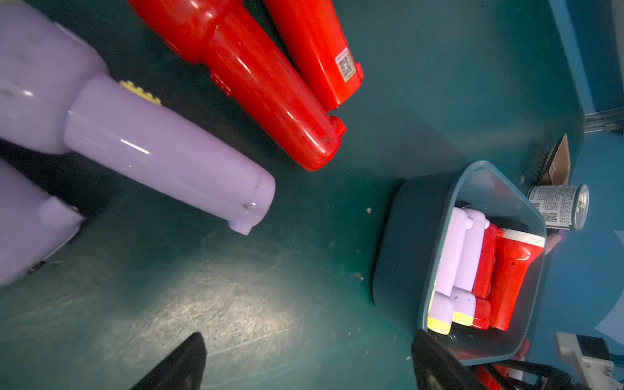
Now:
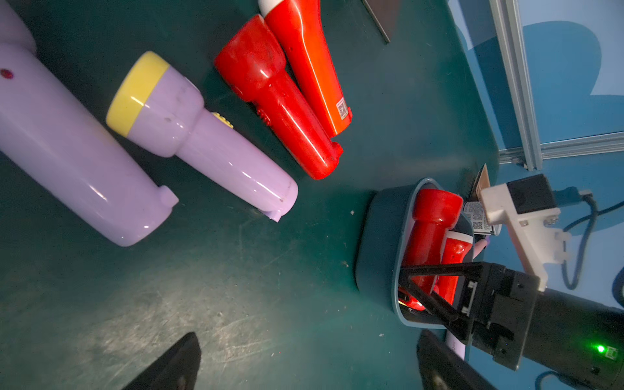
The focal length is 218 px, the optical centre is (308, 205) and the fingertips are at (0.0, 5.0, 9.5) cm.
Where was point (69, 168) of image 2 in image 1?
out of view
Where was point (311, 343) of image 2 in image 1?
[312, 373]
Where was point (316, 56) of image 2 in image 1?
out of view
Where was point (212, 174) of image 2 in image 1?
[132, 174]
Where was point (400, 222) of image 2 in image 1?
[435, 223]
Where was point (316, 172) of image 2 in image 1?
[308, 160]
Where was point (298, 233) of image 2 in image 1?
[290, 242]
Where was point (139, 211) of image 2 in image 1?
[7, 238]
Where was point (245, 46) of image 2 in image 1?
out of view
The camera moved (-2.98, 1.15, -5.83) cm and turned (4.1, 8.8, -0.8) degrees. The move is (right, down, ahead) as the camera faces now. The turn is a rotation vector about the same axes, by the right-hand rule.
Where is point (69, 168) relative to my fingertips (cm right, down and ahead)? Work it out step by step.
Match in image 1: out of view, so can't triangulate
Estimated depth ≈ 9.9 cm
Right of the camera = (x - centre x) × depth / focal length = (69 - 308) × 9.9 / 218 = -10.9 cm
Down from the camera = (y - centre y) × depth / focal length = (168 - 205) × 9.9 / 218 = -1.7 cm
From the fingertips = (right, down, depth) - fingertips = (-10.9, -1.7, 9.9) - (0.0, 5.0, 9.5) = (-10.9, -6.7, 0.4) cm
Between the fingers? no
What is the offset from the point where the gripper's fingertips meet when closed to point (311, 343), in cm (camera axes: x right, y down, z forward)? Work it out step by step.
Match in image 1: (312, 373)
Lens distortion: small
With the camera's turn undone = (312, 373) rotated by (-4.1, -8.8, 0.8) degrees = (275, 401)
Shift in y = 401 - 343 = 58 px
Pixels from centre = 401 - 205 = 196 px
Depth = (focal length × move down - pixels from centre × move ahead) / shift = (218 × 1.15 - 196 × (-5.83)) / 58 = (250.7 - (-1142.68)) / 58 = 1393.38 / 58 = 24.0 cm
Right of the camera ≈ 0.3 cm
Down from the camera ≈ 14.1 cm
From the fingertips = (right, down, depth) - fingertips = (0.3, 14.1, 24.0) - (0.0, 5.0, 9.5) = (0.3, 9.1, 14.5) cm
Between the fingers? no
